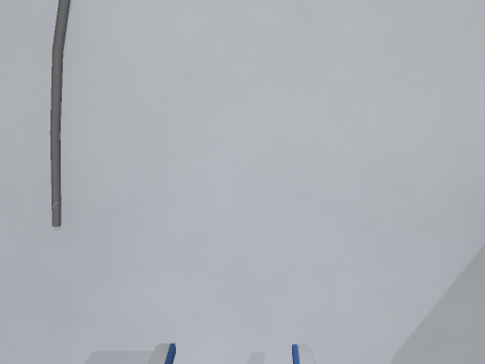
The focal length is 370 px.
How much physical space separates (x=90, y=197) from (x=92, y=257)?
33 millimetres

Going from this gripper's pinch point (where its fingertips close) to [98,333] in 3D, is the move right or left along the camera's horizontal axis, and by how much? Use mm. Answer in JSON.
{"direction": "left", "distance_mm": 76}

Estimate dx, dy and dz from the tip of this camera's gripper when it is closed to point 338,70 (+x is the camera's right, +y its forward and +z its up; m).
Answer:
(0.042, -0.004, 0.112)

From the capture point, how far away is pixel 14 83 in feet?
0.517

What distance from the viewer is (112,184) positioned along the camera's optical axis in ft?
0.566

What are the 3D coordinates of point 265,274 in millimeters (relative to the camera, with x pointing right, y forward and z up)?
(12, 187, -47)

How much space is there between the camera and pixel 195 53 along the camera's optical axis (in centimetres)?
14.8

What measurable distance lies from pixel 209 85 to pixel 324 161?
5.9cm

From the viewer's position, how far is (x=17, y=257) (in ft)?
0.629

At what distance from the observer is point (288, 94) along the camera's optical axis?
0.152 metres

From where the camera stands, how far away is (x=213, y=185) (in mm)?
169

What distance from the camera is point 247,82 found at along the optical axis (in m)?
0.151

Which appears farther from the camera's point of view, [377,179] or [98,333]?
[98,333]

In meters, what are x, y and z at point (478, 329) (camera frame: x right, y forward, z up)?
(0.126, 0.192, -0.079)

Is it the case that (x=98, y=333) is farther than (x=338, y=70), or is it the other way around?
(x=98, y=333)

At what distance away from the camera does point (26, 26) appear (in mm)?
149

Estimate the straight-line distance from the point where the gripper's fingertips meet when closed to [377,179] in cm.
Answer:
9.4

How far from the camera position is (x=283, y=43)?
144mm

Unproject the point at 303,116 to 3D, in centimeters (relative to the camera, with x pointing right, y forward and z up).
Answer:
(2.6, 15.5, 2.7)

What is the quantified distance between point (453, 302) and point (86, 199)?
0.189 meters

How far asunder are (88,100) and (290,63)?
86 mm

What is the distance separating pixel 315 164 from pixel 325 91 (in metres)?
0.032

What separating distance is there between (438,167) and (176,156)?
4.57 inches
